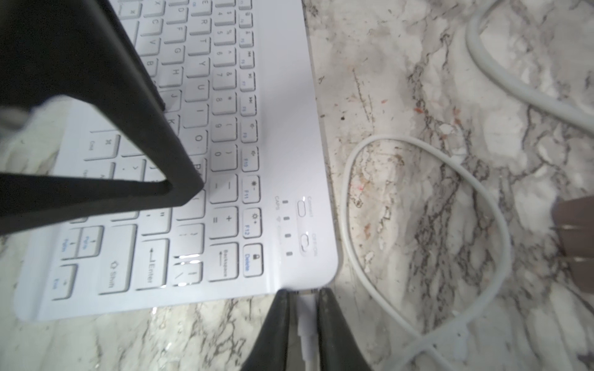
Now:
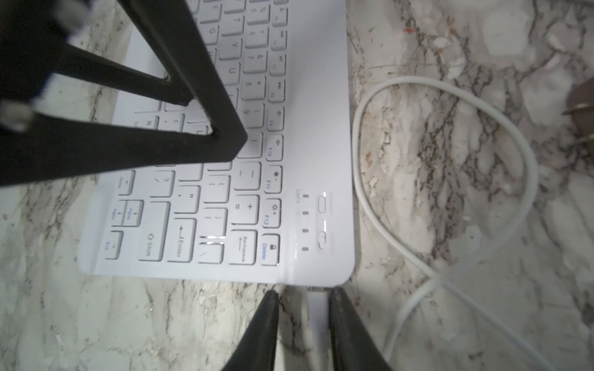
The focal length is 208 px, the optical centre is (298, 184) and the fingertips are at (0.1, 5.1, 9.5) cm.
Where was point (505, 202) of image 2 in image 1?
[493, 302]
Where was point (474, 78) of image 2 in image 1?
[473, 170]
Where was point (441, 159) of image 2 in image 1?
[436, 245]
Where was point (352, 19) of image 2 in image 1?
[367, 87]
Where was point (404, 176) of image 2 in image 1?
[400, 256]
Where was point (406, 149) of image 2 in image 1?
[404, 228]
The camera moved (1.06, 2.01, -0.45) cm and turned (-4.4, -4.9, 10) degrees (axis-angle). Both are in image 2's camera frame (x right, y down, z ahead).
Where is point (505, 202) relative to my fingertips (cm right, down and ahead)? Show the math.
In image 1: (493, 302)
Lens distortion: small, but non-square pixels can throw off triangulation
Depth by eye ≈ 9.9 cm
Right of the camera = (x - centre x) × depth / focal length = (505 - 298) × 9.9 / 208 = 9.9 cm
Down from the camera = (y - centre y) × depth / focal length = (202 - 184) × 9.9 / 208 = 0.9 cm
Offset = (right, down, depth) - fingertips = (9.9, 0.9, 9.9) - (0.1, 5.1, 9.5) = (9.8, -4.2, 0.4) cm
Between the fingers? no
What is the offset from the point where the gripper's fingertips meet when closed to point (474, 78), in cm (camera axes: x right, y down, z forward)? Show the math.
In image 1: (473, 170)
Lens distortion: small, but non-square pixels can throw off triangulation
Depth by eye ≈ 11.4 cm
Right of the camera ≈ 9.7 cm
Down from the camera ≈ -5.4 cm
Offset = (right, down, depth) - fingertips = (9.7, -5.4, 11.4) - (0.1, 5.1, 9.5) = (9.6, -10.5, 1.9) cm
Between the fingers? no
